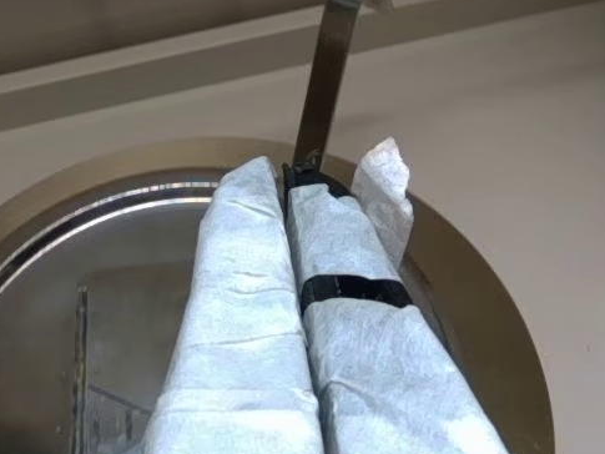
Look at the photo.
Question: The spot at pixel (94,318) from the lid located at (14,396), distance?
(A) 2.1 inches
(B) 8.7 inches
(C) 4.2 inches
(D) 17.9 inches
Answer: A

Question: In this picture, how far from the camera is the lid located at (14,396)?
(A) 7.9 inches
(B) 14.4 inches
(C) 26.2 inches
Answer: B

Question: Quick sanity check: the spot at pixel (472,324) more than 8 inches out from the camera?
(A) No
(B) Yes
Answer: B

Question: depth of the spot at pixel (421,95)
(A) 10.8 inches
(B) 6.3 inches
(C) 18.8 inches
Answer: C

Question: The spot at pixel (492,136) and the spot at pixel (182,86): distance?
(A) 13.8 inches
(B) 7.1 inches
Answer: B

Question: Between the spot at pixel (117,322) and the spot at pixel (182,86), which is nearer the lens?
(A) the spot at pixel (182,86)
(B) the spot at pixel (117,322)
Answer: B

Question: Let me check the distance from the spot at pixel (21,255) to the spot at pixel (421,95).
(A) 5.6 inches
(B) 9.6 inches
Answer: B

